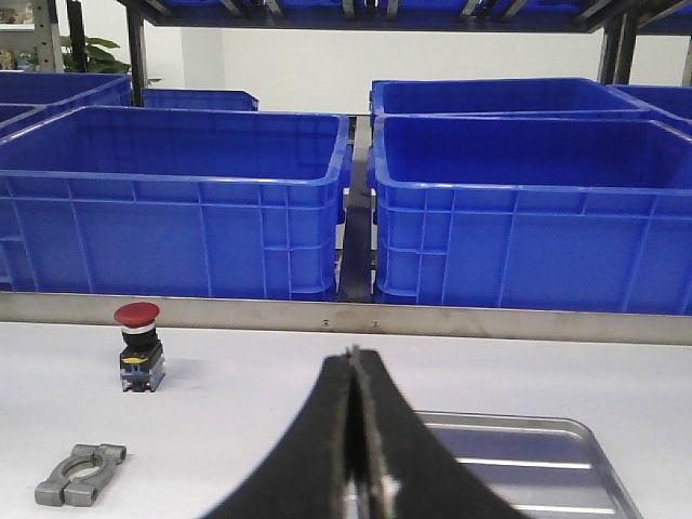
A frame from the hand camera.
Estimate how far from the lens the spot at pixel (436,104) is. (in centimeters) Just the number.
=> 108
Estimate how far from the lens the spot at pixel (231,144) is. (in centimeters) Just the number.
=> 84
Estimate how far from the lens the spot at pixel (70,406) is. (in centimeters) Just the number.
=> 47
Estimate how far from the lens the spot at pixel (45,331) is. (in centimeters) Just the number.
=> 60
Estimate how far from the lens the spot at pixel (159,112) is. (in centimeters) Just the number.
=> 82
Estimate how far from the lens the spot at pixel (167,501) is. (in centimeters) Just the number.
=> 37
